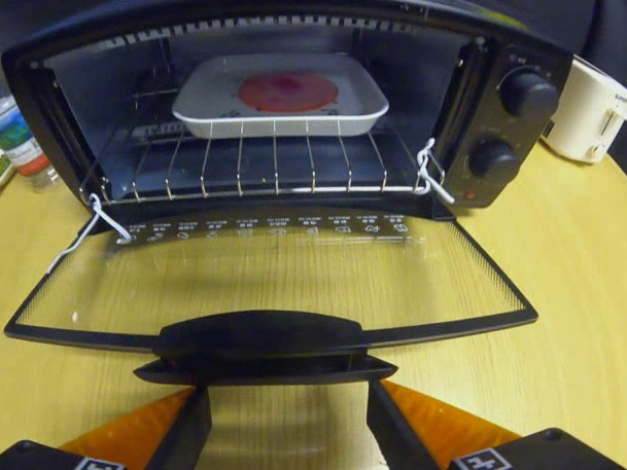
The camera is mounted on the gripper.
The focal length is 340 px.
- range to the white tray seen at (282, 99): 0.217 meters
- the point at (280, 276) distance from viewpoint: 0.223 meters
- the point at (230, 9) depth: 0.123 meters
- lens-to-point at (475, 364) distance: 0.191 meters
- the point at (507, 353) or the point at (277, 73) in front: the point at (507, 353)
